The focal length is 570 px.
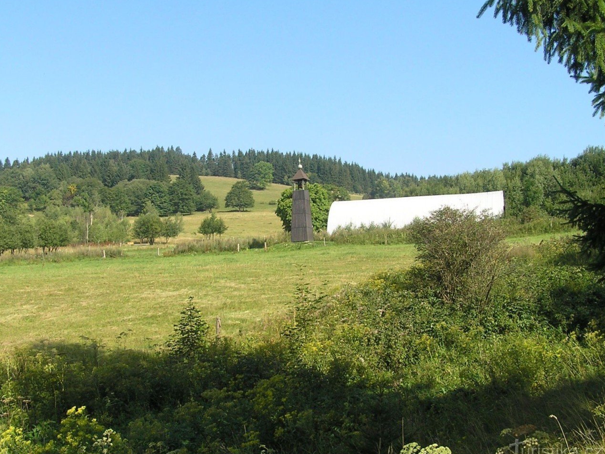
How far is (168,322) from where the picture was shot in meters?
16.8

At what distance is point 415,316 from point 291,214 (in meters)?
47.0

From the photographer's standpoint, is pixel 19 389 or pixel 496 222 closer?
pixel 19 389

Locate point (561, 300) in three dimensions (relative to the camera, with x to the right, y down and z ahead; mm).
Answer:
(4713, 1346, 10443)

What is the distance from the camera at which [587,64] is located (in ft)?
15.3

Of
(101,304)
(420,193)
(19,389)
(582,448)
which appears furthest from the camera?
(420,193)

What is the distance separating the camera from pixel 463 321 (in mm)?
10488

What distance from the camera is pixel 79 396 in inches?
309

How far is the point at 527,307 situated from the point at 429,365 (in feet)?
10.2

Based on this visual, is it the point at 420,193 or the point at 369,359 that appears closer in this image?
the point at 369,359

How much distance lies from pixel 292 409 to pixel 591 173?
5052 centimetres

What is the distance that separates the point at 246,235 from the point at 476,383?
68336mm

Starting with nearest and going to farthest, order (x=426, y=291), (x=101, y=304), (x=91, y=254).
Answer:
(x=426, y=291) < (x=101, y=304) < (x=91, y=254)

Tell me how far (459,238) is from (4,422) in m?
8.64

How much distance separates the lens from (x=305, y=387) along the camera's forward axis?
7415mm

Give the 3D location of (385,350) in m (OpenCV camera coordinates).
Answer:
(1.36, 2.03, 9.34)

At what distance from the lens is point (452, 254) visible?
38.3 ft

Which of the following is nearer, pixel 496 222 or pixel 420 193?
pixel 496 222

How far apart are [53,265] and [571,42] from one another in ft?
150

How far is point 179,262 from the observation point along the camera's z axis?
4067 centimetres

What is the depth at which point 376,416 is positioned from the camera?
602 centimetres

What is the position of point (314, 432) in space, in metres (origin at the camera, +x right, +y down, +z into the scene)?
(0.12, 2.13, 5.87)

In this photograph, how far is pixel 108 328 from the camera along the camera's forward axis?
656 inches
